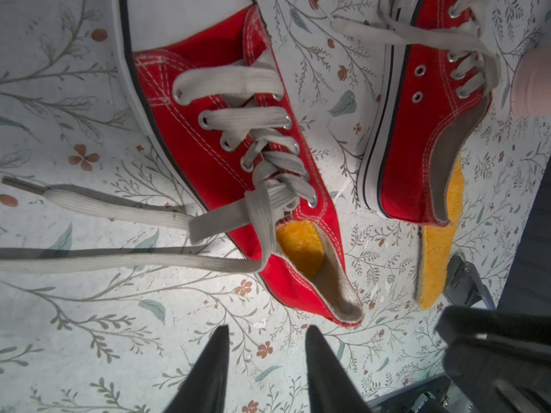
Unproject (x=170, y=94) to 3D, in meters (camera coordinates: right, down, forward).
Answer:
(-0.056, -0.055, 0.119)

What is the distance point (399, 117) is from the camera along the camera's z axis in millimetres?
210

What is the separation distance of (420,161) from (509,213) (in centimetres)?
41.2

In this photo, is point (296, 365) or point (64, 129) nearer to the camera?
point (64, 129)

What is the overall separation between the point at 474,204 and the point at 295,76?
36.6 centimetres

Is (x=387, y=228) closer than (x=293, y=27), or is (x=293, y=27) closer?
(x=293, y=27)

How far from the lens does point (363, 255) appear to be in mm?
275

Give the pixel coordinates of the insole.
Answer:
(297, 250)

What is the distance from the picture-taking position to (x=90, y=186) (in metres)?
0.135

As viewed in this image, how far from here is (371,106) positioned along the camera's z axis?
23.2cm

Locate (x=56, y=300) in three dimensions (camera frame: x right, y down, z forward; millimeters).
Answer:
(-137, 55, 138)

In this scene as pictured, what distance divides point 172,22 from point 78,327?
19.4cm

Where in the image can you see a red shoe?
(220, 143)

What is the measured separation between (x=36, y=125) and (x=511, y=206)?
0.656 metres

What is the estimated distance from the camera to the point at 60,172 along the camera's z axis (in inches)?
5.01

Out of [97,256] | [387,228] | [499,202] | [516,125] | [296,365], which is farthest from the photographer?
[499,202]

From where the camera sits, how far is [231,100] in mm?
120

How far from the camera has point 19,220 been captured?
4.83 inches

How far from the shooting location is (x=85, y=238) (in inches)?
5.48
